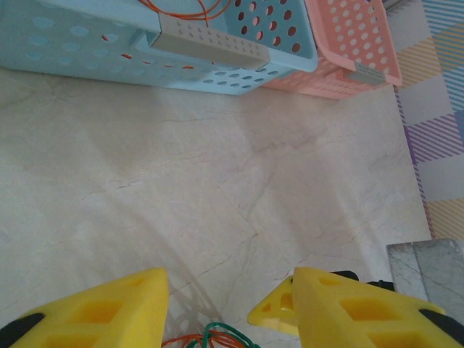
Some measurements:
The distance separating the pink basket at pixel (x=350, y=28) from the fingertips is 434 millimetres.
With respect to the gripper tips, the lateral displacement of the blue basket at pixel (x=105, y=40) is 63 millimetres left.
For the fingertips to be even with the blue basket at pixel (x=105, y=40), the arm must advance 92 millimetres.
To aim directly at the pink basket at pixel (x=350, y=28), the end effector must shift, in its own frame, up.
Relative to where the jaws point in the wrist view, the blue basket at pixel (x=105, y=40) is 71 millimetres up.
